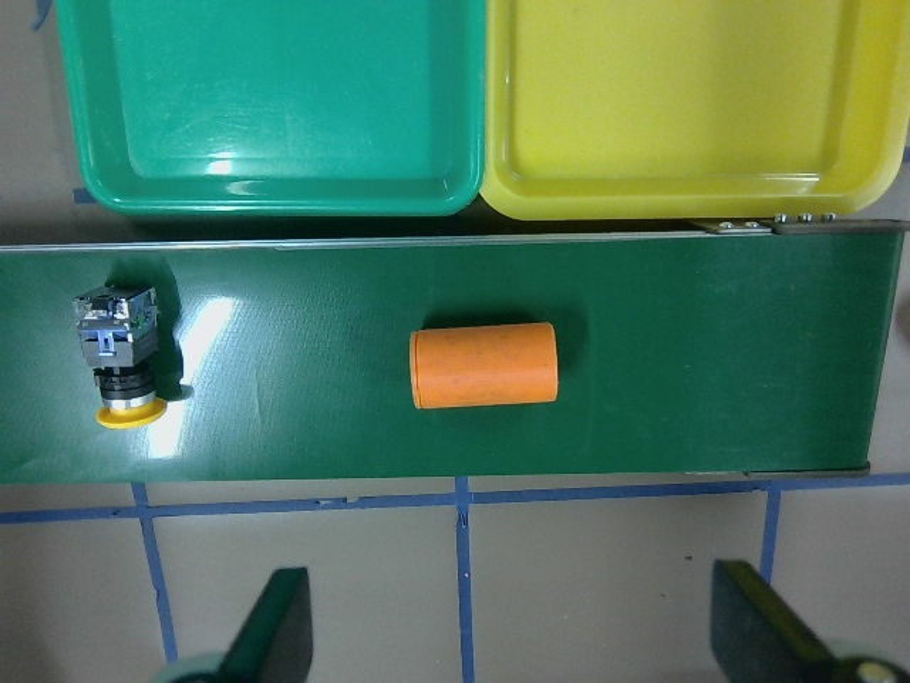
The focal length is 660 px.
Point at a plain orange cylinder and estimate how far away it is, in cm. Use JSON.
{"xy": [498, 363], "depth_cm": 36.8}
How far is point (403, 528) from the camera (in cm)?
51.1
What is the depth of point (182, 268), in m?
0.386
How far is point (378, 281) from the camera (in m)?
0.388
